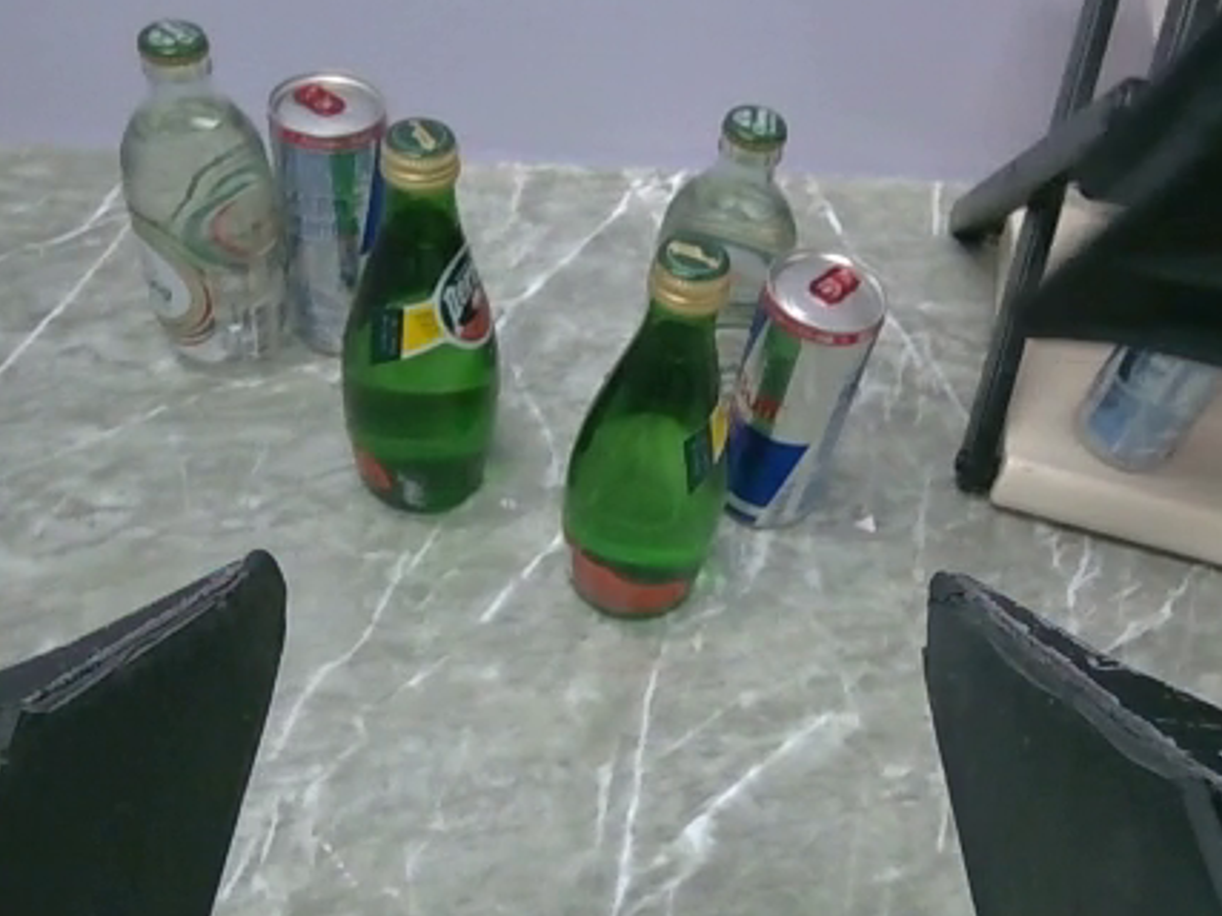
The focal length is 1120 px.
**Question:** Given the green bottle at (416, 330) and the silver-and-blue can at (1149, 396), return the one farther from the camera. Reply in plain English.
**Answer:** It's the silver-and-blue can.

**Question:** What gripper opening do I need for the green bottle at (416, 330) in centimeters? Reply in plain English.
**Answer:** I'd estimate 5.7 cm.

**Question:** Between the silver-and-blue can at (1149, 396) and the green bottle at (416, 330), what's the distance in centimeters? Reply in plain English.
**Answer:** 34.6 cm or so.

